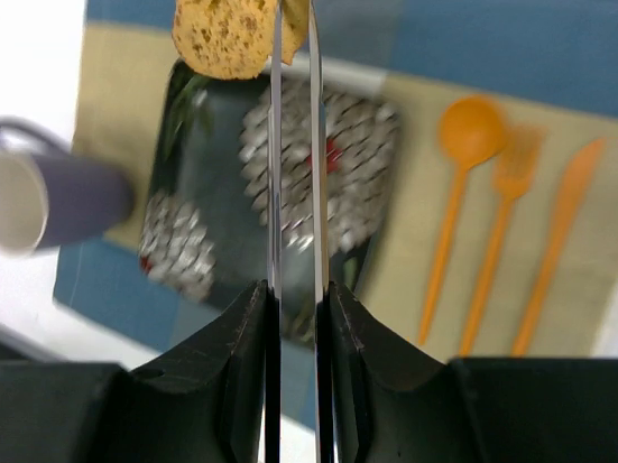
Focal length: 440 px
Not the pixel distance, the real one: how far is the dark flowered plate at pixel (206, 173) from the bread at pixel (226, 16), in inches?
~6.7 inches.
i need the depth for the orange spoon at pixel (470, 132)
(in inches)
~11.2 inches.
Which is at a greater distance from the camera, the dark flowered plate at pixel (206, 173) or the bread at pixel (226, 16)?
The dark flowered plate.
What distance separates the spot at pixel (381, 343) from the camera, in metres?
~0.089 metres.
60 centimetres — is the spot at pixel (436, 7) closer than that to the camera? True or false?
True.
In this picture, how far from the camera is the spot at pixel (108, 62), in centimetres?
~38.8 centimetres.
